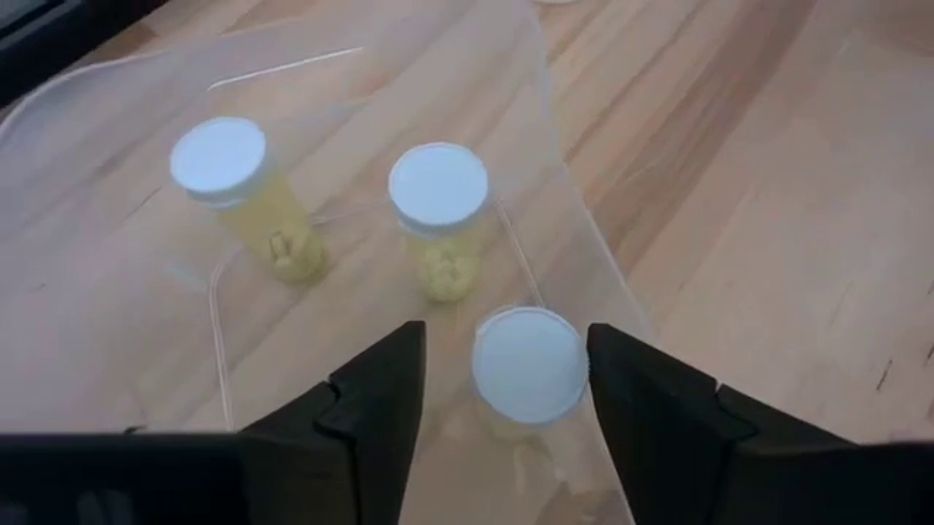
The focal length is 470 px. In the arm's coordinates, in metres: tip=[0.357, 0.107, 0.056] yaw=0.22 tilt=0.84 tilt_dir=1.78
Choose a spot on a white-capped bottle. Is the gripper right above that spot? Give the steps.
White-capped bottle: at (529, 363)
Spot straight below the gripper: (513, 353)
Offset right in the image ≈ 0.003 m
Offset up in the image ≈ -0.003 m
Image right, in the arm's axes = (cos(yaw), sin(yaw)) = (cos(0.22), sin(0.22)) = (0.976, 0.218)
Image up, in the arm's axes = (-sin(yaw), cos(yaw)) = (-0.218, 0.976)
Move = offset right × image right + offset up × image up = 0.003 × (0.976, 0.218) + (-0.003) × (-0.218, 0.976) = (0.004, -0.002) m
New position = tip + move = (0.357, 0.107) + (0.004, -0.002) = (0.361, 0.105) m
Distance to move = √(0.004² + (-0.002)²) = 0.004 m
Lined up (within 0.02 m)? 0.004 < 0.02, so yes
